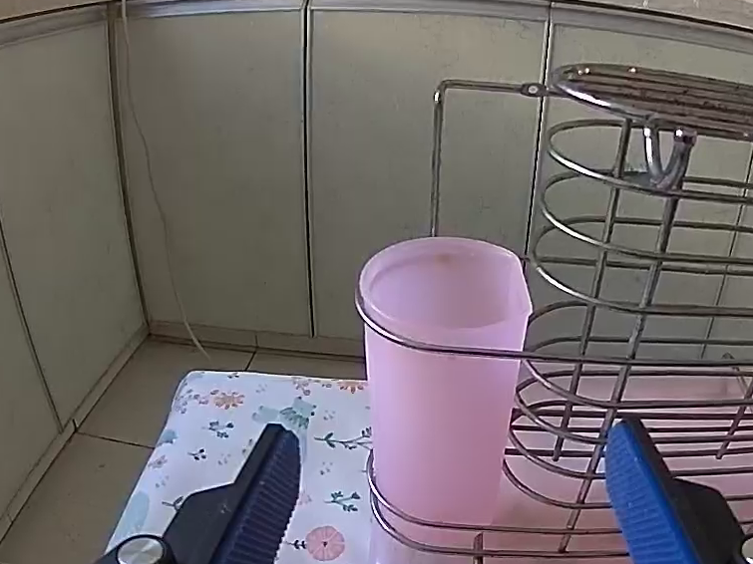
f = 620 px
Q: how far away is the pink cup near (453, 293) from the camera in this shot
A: roughly 23.0 cm
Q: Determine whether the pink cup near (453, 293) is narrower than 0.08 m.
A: yes
